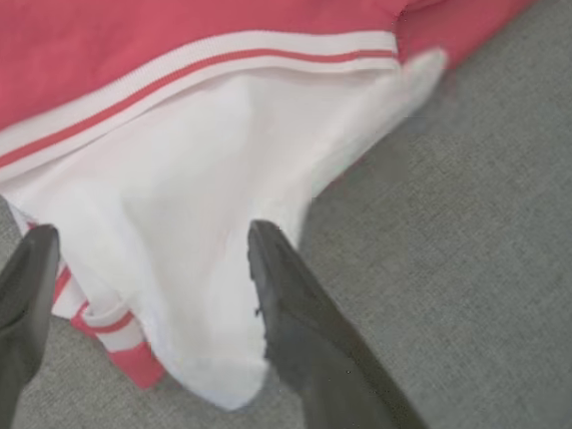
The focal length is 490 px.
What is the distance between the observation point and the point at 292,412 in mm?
173

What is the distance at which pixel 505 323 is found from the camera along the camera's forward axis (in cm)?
20.7

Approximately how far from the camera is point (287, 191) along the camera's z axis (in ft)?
0.564

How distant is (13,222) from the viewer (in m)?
0.159

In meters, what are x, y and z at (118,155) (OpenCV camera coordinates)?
(-0.054, -0.019, 0.154)

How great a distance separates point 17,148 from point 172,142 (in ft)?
0.176

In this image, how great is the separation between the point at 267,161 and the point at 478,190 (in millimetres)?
89

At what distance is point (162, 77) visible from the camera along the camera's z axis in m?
0.166

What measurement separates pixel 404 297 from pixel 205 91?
0.103 m

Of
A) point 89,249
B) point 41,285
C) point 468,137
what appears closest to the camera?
point 41,285

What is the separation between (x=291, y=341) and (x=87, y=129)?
111 millimetres

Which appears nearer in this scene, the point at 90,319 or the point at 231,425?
the point at 90,319

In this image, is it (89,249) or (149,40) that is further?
(149,40)

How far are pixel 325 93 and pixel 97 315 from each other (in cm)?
11.1

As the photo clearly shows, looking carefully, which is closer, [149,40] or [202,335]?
[202,335]

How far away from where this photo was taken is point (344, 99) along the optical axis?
18.7cm

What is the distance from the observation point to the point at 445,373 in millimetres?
194

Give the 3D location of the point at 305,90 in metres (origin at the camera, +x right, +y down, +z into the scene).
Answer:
(0.006, -0.045, 0.183)

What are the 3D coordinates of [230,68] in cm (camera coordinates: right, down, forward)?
(-1.9, -5.2, 17.2)

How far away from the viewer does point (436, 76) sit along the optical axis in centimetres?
19.9

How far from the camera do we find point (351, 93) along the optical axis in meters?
0.189

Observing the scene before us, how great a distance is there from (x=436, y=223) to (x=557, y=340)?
2.46 inches

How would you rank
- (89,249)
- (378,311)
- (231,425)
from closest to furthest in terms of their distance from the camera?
(89,249) < (231,425) < (378,311)
